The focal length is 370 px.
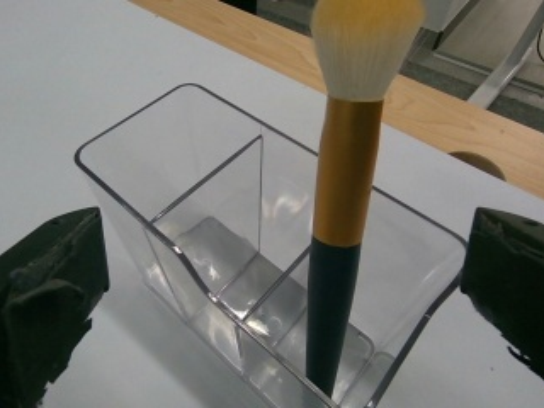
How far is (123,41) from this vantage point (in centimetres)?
36.1

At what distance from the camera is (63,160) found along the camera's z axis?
0.870ft

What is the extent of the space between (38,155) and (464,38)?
5.782ft

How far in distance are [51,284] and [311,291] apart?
8.9 centimetres

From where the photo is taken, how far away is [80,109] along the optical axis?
0.981 feet

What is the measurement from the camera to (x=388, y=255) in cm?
14.1

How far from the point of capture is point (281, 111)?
12.09 inches

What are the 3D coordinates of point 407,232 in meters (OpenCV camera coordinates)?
(0.045, 0.009, 0.126)

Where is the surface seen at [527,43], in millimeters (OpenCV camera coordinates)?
(895, -564, 1350)

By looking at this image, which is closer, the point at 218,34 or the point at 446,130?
the point at 446,130

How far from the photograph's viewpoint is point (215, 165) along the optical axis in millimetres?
182

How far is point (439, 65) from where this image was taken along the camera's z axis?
1473mm

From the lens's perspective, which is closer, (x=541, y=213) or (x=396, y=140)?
(x=541, y=213)

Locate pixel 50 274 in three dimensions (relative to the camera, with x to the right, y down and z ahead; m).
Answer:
(-0.041, 0.013, 0.065)

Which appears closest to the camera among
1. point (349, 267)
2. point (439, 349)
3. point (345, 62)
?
point (345, 62)

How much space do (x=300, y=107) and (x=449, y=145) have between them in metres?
0.128

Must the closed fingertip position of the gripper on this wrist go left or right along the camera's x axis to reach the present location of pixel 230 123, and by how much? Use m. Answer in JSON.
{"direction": "left", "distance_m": 0.019}

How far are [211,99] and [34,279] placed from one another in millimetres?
108

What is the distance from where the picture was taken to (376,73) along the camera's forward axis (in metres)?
0.097

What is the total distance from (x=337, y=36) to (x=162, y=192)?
11.5cm

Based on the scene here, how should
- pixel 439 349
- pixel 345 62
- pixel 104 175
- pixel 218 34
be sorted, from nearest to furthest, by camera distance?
pixel 345 62 < pixel 104 175 < pixel 439 349 < pixel 218 34

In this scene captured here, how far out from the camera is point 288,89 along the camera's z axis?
325 mm

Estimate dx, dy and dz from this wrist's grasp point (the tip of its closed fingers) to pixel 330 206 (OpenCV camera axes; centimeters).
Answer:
(1.7, -0.6, 0.3)

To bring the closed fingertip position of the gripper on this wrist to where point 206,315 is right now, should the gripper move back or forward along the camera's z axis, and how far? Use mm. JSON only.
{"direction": "forward", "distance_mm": 27}

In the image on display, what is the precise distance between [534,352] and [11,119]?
0.356m

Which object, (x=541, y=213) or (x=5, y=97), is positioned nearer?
(x=541, y=213)

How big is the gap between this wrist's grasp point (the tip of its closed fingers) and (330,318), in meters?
0.045
